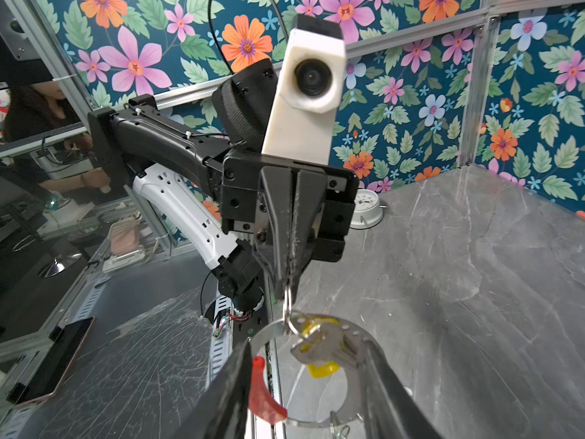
distance camera the spot at pixel x=536, y=413
Tell me briefly.
0.311 m, roughly.
How far away does the spot at pixel x=193, y=420 sit from the point where this was shot? Answer in a sentence.
I'd estimate 0.062 m.
Depth check: is the spot at pixel x=419, y=19 in front of the spot at pixel x=25, y=398 from the camera's point of view? (yes/no)
no
How far apart are the spot at pixel x=193, y=420 and the spot at pixel x=536, y=413 in real space, point to point? Tell me briefly.
Best guess: 0.463 m.
How much distance separates the camera from the spot at pixel x=39, y=388? Answer in a sentence.
I'd estimate 0.514 m.
camera to the spot at pixel x=410, y=62 distance pls
Tell me briefly.
0.658 m.
